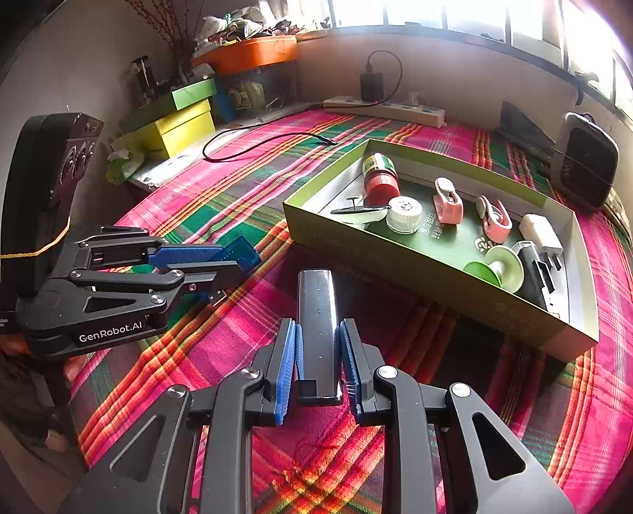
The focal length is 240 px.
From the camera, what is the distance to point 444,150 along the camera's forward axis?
281 millimetres

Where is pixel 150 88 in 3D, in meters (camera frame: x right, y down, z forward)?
(-0.633, -0.680, 0.581)

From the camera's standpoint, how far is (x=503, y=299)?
102mm

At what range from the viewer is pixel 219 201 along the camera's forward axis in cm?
25.5

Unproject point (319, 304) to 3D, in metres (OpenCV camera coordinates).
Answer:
(0.003, 0.020, 0.128)

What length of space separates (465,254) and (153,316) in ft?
0.67

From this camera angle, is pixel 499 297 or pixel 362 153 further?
pixel 362 153

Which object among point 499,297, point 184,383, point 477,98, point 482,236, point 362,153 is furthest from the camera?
point 477,98

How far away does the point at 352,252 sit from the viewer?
155 millimetres

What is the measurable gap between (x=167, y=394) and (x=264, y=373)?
0.04 metres

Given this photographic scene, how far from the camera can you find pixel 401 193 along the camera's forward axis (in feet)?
0.71

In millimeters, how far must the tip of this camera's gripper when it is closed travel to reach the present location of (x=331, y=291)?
24

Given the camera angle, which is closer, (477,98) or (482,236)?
(482,236)

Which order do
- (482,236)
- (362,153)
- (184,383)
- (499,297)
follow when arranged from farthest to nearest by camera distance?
(362,153)
(482,236)
(184,383)
(499,297)

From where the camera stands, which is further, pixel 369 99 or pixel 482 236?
pixel 369 99

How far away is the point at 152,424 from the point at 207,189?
0.29m

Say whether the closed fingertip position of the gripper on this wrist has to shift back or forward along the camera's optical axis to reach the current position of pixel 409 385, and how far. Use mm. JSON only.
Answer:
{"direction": "back", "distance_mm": 60}

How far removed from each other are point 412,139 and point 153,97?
35.39 inches

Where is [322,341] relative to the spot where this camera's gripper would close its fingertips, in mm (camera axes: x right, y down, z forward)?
(3, 0, -15)

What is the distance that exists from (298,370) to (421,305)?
86 mm

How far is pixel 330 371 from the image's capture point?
0.340ft

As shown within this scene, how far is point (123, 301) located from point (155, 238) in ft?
0.26

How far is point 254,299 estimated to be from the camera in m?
0.16

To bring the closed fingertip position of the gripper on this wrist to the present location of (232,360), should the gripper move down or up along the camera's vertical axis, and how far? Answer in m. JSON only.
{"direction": "down", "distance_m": 0.021}

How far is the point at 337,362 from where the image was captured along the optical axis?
106mm

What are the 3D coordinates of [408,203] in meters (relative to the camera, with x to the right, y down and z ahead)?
(0.073, -0.049, 0.177)

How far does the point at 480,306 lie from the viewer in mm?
116
